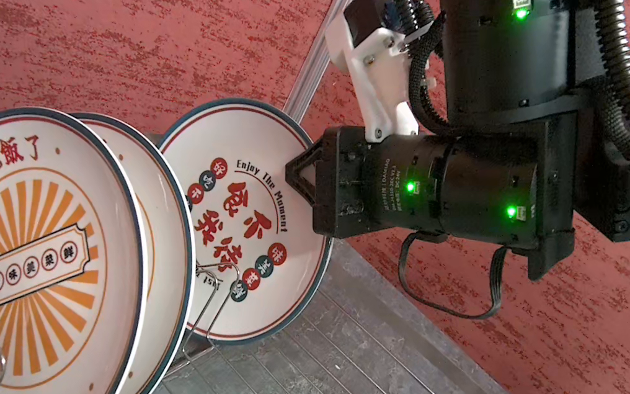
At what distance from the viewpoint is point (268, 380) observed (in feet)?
1.274

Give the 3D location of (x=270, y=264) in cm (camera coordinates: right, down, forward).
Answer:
(-3.8, 5.6, 35.9)

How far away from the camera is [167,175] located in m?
0.236

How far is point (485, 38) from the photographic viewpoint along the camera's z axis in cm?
19.0

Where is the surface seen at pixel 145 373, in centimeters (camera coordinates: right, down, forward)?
(-9.0, 8.8, 21.4)

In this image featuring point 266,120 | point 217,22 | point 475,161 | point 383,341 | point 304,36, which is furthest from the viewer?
point 304,36

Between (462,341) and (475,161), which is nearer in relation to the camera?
(475,161)

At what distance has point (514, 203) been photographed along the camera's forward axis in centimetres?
20.2

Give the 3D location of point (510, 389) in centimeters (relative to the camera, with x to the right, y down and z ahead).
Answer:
(32.8, 30.4, 67.8)

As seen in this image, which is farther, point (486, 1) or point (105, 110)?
point (105, 110)

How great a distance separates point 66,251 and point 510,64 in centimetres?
23.6

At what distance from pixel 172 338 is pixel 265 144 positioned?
189 mm

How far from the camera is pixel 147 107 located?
0.663 metres

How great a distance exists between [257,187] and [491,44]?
0.232 m

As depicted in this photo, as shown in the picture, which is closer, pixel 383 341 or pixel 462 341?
pixel 383 341

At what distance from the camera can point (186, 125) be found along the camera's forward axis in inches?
15.11

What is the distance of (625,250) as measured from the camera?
59.7 centimetres

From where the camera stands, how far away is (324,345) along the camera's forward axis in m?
0.476

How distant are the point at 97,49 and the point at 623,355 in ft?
2.743

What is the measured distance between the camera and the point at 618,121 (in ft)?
0.620

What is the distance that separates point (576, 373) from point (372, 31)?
620 mm

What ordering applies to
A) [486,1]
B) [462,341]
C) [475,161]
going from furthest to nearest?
[462,341]
[475,161]
[486,1]

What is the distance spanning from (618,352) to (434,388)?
30.5cm
